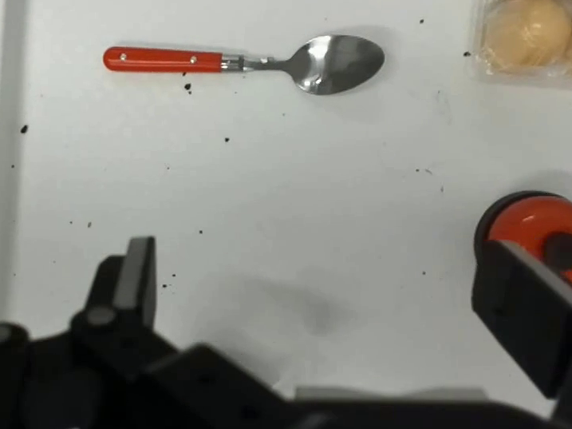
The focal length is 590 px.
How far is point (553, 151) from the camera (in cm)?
39.2
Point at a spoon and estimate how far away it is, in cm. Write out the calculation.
Position in the image: (339, 60)
Edges: (104, 65), (382, 65)
Span in pixels = 382 − 104 = 278 px
Actual span ≈ 19.2 cm
Distance from the camera = focal length × actual span / span in pixels = 590 × 19.2 / 278 = 40.7 cm
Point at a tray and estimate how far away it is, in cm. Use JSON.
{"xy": [310, 200], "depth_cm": 41.1}
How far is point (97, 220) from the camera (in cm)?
43.4
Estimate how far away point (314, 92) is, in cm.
40.1
